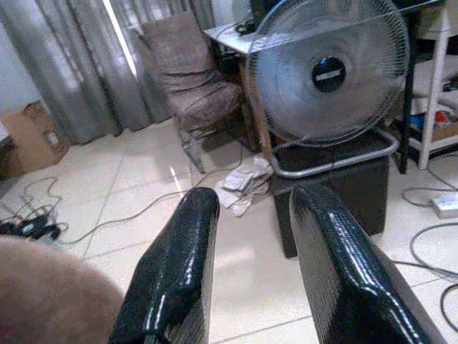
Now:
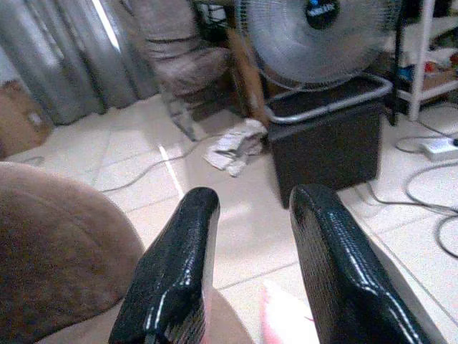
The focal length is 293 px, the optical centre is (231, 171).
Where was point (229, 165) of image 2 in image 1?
[234, 204]
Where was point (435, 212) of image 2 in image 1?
[440, 277]
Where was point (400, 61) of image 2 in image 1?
[410, 109]
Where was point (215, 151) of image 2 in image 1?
[222, 188]
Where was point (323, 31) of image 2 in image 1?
[329, 94]
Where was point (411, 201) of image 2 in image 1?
[416, 261]
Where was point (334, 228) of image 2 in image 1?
on the gripper
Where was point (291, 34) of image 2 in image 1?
[297, 93]
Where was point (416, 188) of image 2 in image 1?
[421, 246]
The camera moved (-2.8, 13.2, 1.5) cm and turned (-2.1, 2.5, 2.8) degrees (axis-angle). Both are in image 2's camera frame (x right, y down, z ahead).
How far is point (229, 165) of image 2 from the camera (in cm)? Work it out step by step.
Same point in image 1: (234, 204)
Lens distortion: small
Without the rotation = (234, 204) rotated by (2.1, -2.5, -2.8) degrees = (223, 193)
Disparity in y = 193 - 165 = 28 px
Pixels from centre = 193 - 171 = 22 px
Depth = (focal length × move down - pixels from centre × move ahead) / disparity = (293 × 13.2 - 22 × 1.5) / 28 = (3867.6 - 33) / 28 = 3834.6 / 28 = 136.9 cm
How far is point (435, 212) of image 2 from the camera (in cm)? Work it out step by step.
Same point in image 1: (440, 277)
Lens distortion: small
Without the rotation = (440, 277) rotated by (2.1, -2.5, -2.8) degrees = (423, 253)
Disparity in y = 253 - 212 = 41 px
Pixels from centre = 253 - 171 = 82 px
Depth = (focal length × move down - pixels from centre × move ahead) / disparity = (293 × 13.2 - 82 × 1.5) / 41 = (3867.6 - 123) / 41 = 3744.6 / 41 = 91.3 cm
